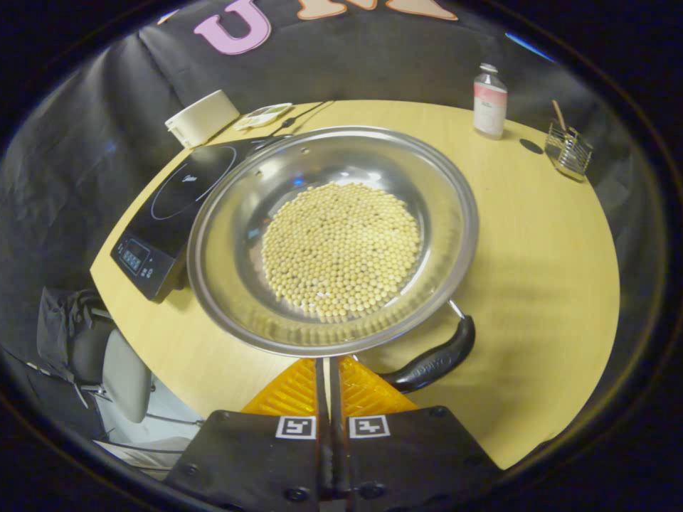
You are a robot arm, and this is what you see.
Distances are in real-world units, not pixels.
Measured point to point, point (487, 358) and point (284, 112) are 74.8 centimeters apart.
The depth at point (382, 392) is 8.9 centimeters.
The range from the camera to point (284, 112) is 52.6 centimeters.
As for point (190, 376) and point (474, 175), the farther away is point (474, 175).
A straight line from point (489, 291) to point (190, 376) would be 35.2 centimeters long.
